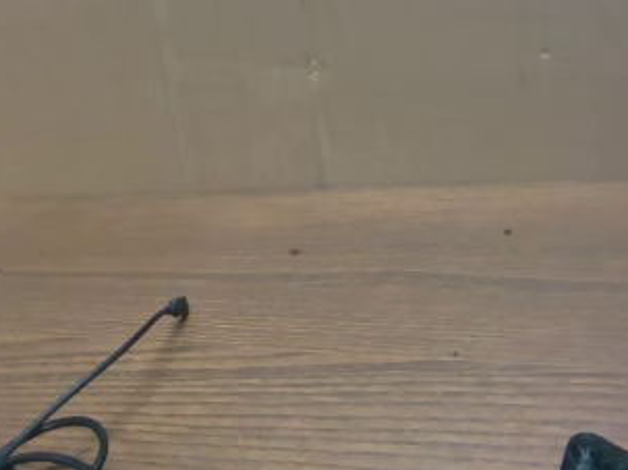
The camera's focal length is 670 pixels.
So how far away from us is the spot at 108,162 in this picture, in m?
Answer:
I'd say 0.70 meters.
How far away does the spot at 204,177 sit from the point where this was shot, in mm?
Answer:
682 millimeters from the camera.
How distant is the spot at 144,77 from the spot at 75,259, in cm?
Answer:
They're about 20 centimeters apart.
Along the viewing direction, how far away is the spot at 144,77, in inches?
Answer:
26 inches from the camera.
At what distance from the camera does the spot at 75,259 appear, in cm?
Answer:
59 centimeters, roughly.
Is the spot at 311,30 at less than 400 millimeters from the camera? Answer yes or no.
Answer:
No.
